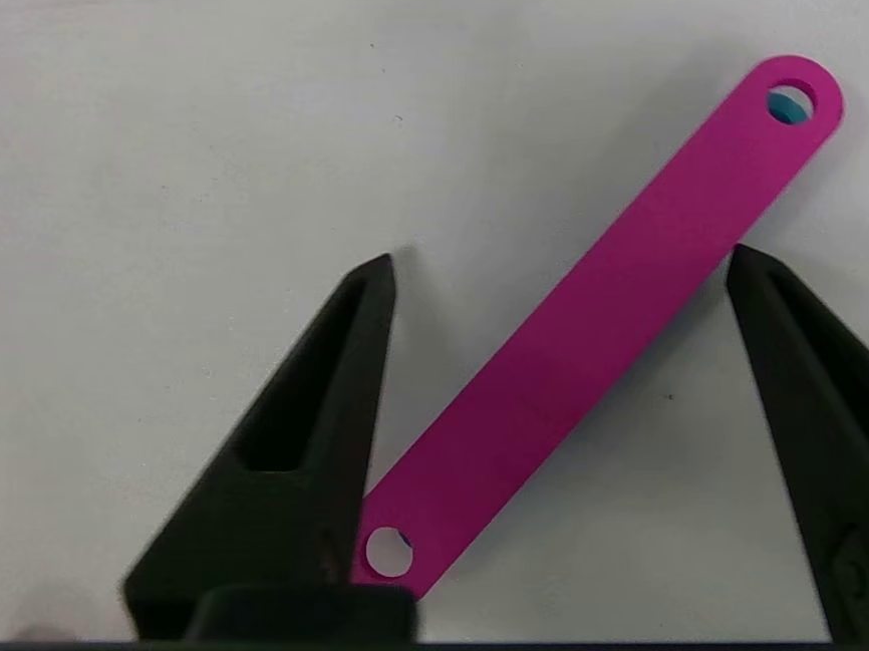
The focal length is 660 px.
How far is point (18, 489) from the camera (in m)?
0.14
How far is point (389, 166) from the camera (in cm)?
14.1
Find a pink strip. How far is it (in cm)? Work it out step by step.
Pixel: (531, 393)
Endpoints: (552, 292), (630, 362)
Span in pixels = sqrt((630 - 552)^2 + (362 - 292)^2) = 105 px
Actual span: about 1.9 cm
Distance = focal length * actual span / span in pixels = 660 * 1.9 / 105 = 11.9 cm
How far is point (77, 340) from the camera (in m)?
0.14
